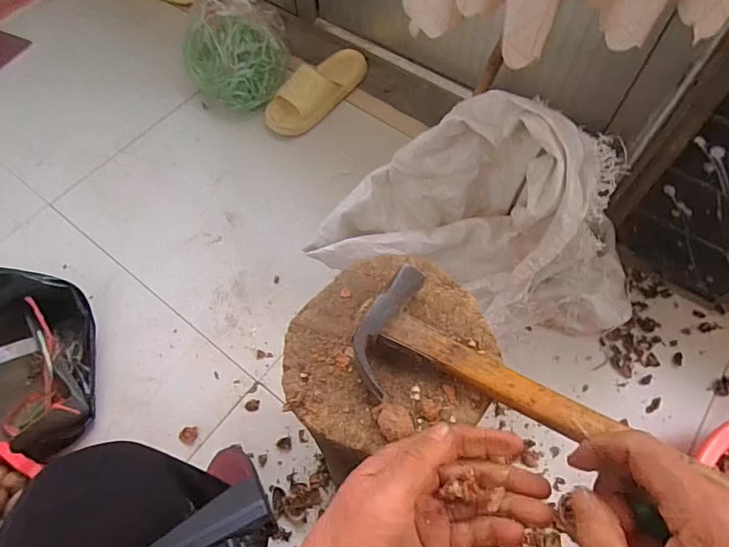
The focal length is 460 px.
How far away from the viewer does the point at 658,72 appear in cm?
73.4

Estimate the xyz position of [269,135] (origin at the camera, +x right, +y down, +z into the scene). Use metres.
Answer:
(-0.210, -0.306, 1.024)

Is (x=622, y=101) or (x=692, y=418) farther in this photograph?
(x=622, y=101)

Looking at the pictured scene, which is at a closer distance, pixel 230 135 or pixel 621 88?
pixel 621 88

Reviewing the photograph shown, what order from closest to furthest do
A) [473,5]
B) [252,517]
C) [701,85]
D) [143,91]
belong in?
1. [252,517]
2. [473,5]
3. [701,85]
4. [143,91]

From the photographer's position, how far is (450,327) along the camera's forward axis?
1.144ft

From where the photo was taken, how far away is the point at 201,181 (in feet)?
3.194

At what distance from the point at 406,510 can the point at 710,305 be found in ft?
2.715

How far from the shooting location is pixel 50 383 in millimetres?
725

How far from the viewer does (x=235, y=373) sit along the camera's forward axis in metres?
0.785

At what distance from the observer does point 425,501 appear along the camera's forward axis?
0.907ft

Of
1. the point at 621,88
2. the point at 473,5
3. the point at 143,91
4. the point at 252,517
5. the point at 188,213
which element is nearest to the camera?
the point at 252,517

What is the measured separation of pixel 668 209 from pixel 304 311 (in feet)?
2.150

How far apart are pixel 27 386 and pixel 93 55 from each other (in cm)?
85.8

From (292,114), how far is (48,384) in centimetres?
67.9

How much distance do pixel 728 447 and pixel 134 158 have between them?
1.184m

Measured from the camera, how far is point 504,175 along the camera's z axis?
2.075ft

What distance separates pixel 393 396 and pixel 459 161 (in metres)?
0.396

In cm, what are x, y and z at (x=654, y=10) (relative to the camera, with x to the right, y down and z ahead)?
(27.7, -25.1, 44.2)

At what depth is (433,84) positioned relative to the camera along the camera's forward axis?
3.479 feet

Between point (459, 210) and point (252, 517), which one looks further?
point (459, 210)

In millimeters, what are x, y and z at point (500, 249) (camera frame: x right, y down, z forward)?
(181, -31, 616)

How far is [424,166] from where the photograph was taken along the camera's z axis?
0.641m
